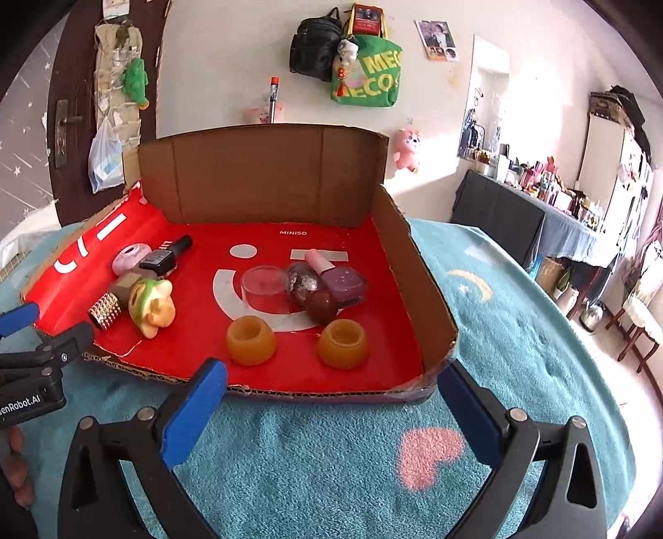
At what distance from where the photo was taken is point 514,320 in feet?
0.756

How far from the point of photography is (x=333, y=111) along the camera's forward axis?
107.0 cm

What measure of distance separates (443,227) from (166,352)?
1.499ft

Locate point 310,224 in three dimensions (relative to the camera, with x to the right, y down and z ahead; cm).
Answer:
(-2.9, -8.7, 34.3)

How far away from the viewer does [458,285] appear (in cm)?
27.4

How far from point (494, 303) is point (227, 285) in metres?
0.289

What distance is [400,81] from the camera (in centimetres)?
96.8

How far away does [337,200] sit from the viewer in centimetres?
32.3

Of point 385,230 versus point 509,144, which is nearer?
point 385,230

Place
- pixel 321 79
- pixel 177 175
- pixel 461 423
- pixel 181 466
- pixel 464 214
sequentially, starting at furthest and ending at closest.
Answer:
1. pixel 464 214
2. pixel 321 79
3. pixel 177 175
4. pixel 181 466
5. pixel 461 423

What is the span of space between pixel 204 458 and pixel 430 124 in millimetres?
1562

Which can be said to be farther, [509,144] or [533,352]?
[509,144]

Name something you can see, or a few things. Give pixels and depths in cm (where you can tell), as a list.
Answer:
- cardboard tray (265, 178): 30.4 cm
- clear cup (265, 290)
- cluttered side table (559, 207)
- purple nail polish bottle (340, 277): 22.2 cm
- dark round bottle (308, 290): 20.3 cm

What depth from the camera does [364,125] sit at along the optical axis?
3.688 ft

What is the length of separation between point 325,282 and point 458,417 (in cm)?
15.4

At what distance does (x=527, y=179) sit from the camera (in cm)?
114.6

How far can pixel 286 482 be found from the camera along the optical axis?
10.7 cm

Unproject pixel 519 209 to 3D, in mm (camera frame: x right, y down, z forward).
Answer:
(862, -362, 899)
